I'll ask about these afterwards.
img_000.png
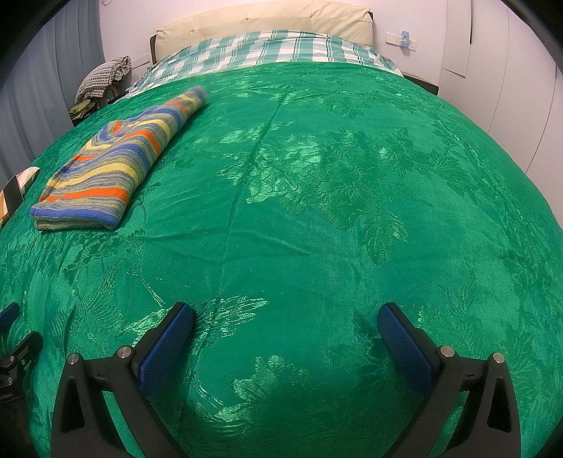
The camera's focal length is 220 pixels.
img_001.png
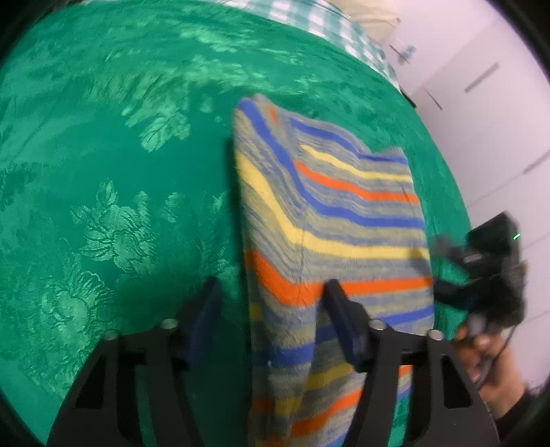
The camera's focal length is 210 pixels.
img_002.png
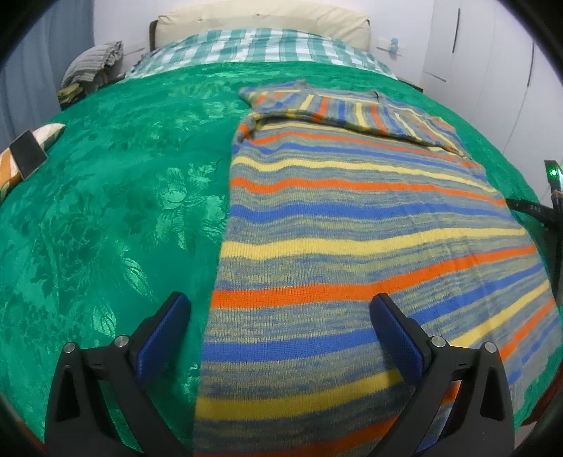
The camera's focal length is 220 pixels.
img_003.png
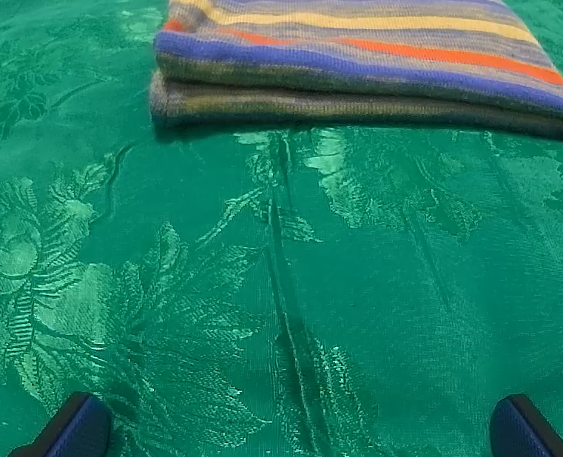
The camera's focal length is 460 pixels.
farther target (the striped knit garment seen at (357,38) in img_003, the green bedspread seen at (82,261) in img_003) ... striped knit garment
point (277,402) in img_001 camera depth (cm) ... 7
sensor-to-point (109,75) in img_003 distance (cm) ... 20
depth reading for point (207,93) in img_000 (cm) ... 34
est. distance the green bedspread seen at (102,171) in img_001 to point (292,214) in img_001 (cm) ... 10
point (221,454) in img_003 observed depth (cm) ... 9
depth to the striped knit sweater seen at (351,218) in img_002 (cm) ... 13
